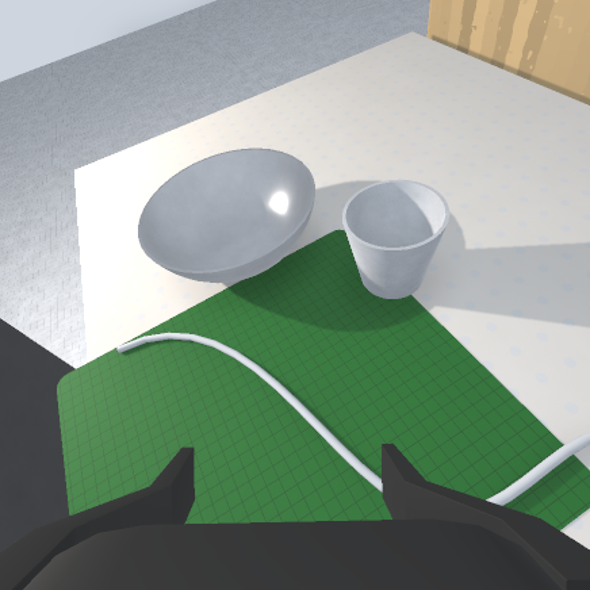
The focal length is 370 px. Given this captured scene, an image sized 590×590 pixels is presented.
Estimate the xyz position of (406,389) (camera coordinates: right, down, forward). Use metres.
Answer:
(0.089, 0.075, 0.299)

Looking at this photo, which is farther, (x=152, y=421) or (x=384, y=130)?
(x=384, y=130)

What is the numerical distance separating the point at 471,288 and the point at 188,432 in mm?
281

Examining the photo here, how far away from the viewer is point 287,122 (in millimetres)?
580

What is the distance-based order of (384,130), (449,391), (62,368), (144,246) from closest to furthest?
(449,391), (144,246), (384,130), (62,368)

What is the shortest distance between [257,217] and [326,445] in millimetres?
275

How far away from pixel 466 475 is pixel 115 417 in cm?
28.8

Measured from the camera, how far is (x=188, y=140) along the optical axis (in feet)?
1.99

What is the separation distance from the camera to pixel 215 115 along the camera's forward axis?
0.64 meters

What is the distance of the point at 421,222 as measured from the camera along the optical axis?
0.34 m

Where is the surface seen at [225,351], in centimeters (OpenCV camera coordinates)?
(-6.5, 5.2, 34.4)

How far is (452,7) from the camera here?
0.64m

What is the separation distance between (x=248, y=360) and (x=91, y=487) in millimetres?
160

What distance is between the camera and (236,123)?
60.8 cm

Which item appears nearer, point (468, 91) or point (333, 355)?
point (333, 355)

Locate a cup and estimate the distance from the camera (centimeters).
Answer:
[394, 226], 35.8 centimeters

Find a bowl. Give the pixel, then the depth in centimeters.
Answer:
(228, 215), 45.7 centimeters

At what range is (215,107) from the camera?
2299 millimetres

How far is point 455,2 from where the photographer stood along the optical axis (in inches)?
24.74
